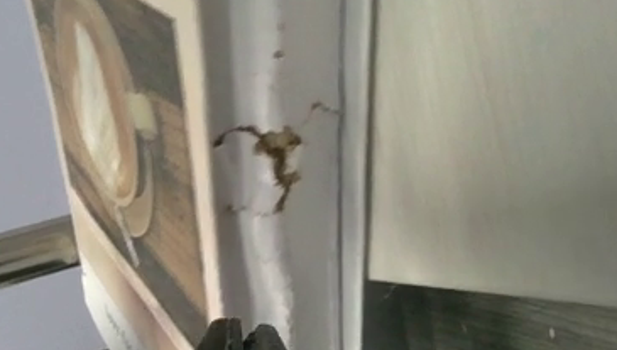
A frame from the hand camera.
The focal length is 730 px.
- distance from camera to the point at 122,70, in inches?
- 7.4 in
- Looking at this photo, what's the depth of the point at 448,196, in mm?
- 149 mm
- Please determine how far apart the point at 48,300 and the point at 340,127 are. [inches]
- 24.8 in
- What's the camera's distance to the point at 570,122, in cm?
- 11.9 cm
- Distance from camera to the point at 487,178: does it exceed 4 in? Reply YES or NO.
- YES
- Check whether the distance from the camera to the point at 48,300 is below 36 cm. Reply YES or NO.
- NO
